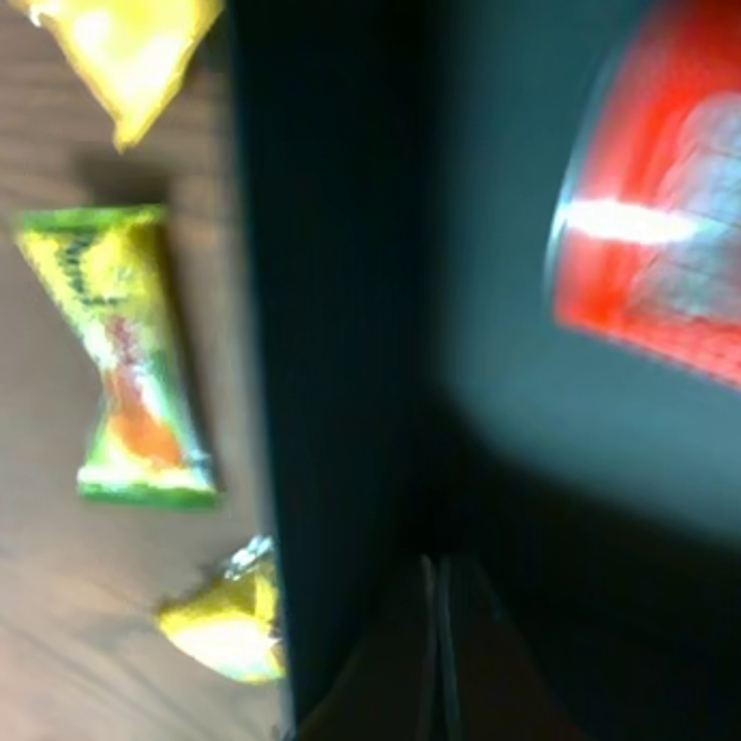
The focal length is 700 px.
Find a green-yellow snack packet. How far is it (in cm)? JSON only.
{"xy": [88, 247], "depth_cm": 22.8}
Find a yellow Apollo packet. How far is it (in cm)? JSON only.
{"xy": [127, 20], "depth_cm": 18.5}
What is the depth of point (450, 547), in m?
0.225
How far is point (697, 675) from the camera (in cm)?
19.7
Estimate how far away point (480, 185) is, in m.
0.178
